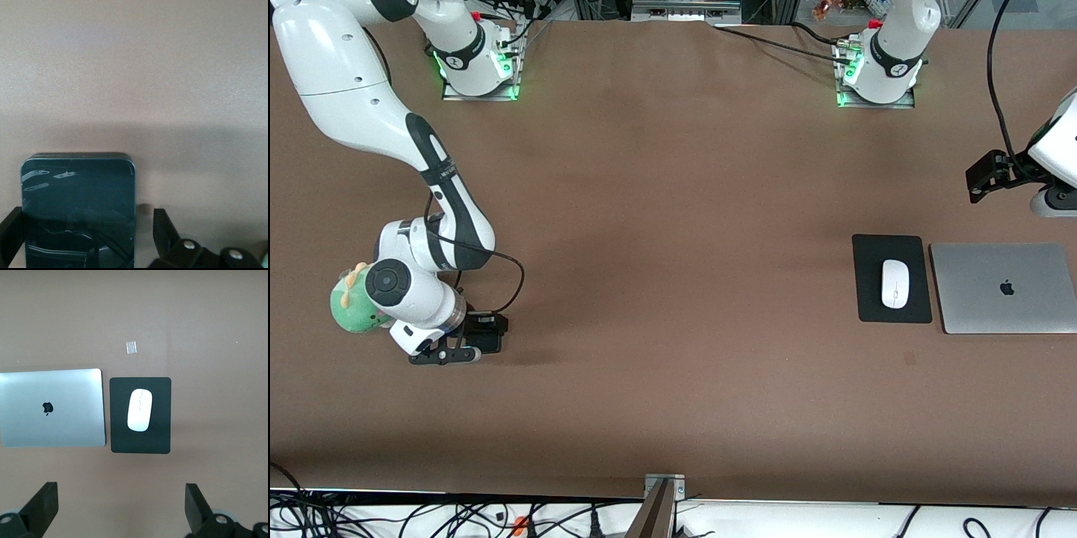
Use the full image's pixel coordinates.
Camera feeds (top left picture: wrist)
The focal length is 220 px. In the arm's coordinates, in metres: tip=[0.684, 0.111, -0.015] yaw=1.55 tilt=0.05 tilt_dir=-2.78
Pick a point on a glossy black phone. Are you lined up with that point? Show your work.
Glossy black phone: at (79, 190)
Spot straight below the gripper: (92, 213)
Gap right in the picture: about -0.006 m
Gap up in the picture: about 0.027 m
Picture right, in the arm's axes = (cos(yaw), sin(yaw)) = (cos(1.55), sin(1.55)) = (0.021, 1.000)
Picture up, in the arm's axes = (-sin(yaw), cos(yaw)) = (-1.000, 0.021)
Move = gap right * picture right + gap up * picture up = -0.006 * (0.021, 1.000) + 0.027 * (-1.000, 0.021) = (-0.027, -0.005) m
New position = tip + move = (0.684, 0.111) + (-0.027, -0.005) = (0.657, 0.106) m
Length of the move = sqrt((-0.027)^2 + (-0.005)^2) = 0.027 m
Lined up (within 0.02 m)? 0.027 >= 0.02, so no
